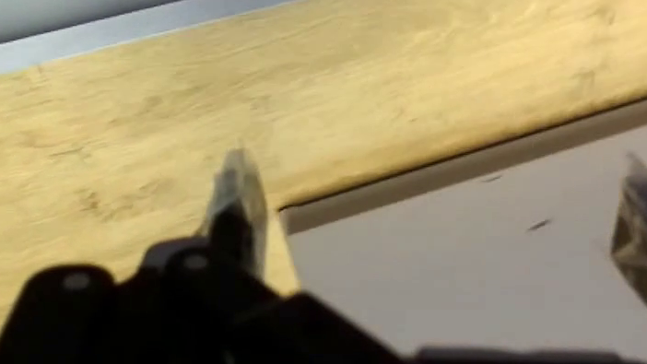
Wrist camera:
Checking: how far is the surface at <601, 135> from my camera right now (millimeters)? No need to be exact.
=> 538
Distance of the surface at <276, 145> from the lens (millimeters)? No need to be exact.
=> 469
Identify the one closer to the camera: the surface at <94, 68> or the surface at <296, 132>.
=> surface at <94, 68>
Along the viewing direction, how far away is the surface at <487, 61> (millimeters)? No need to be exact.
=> 474
